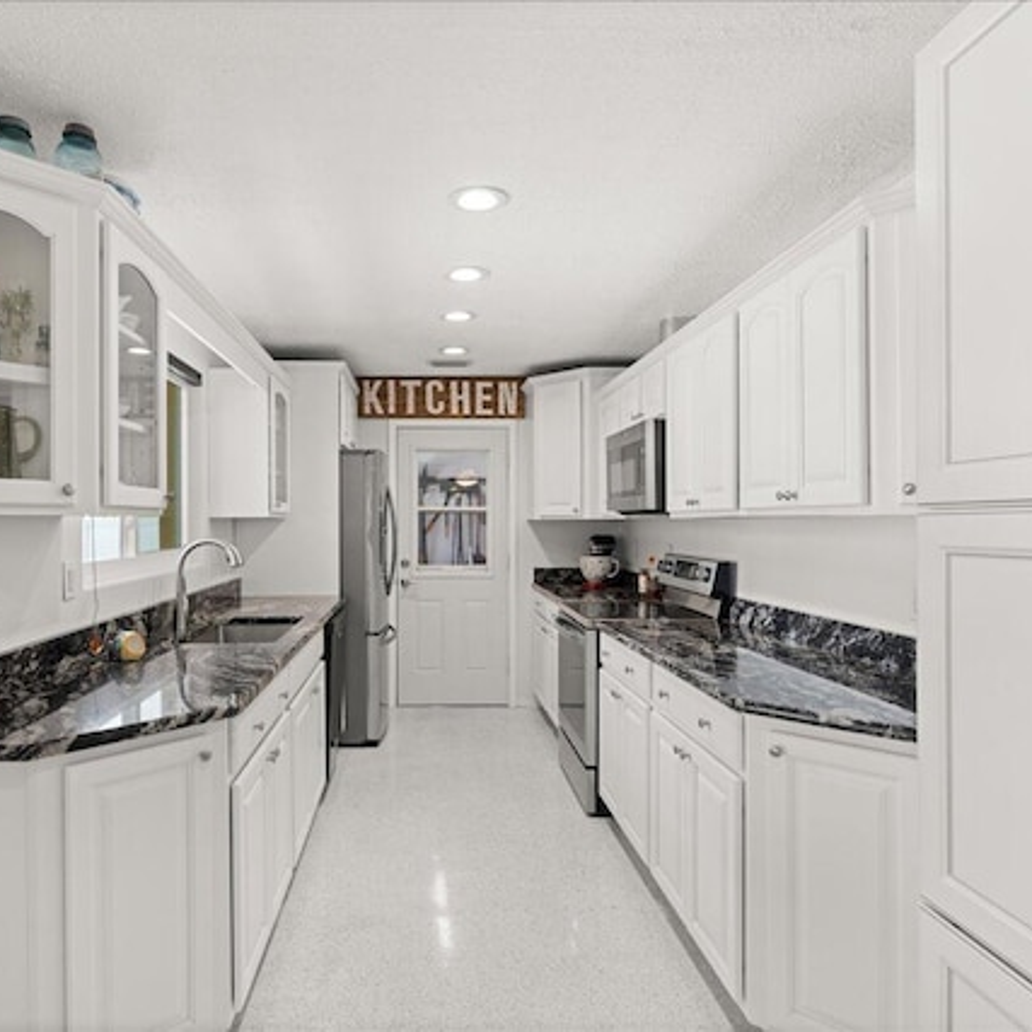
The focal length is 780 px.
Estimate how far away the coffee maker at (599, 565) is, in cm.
519.5
